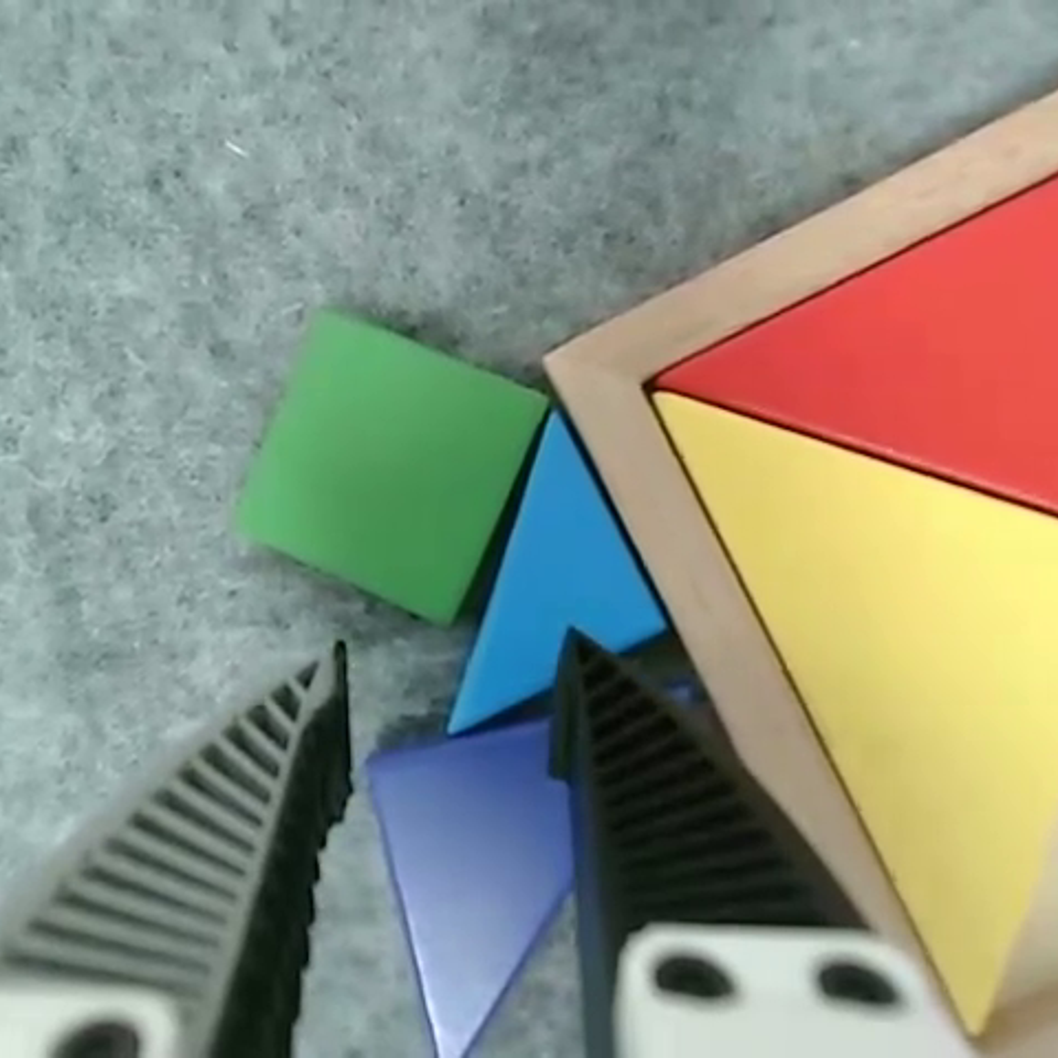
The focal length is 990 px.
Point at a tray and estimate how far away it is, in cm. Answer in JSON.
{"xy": [635, 472], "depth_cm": 14.0}
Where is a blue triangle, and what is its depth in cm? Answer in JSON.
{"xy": [563, 563], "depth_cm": 14.1}
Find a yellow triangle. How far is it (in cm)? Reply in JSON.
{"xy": [911, 664], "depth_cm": 13.7}
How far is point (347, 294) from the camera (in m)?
0.154
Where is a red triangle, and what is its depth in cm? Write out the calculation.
Position in the image: (955, 364)
Opposite edges: (912, 247), (1043, 509)
Size in pixels = sqrt((1043 - 912)^2 + (509 - 247)^2) = 293 px
Real size ≈ 4.0 cm
Depth = focal length * real size / size in pixels = 990 * 4.0 / 293 = 13.5 cm
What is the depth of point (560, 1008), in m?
0.148
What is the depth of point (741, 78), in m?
0.149
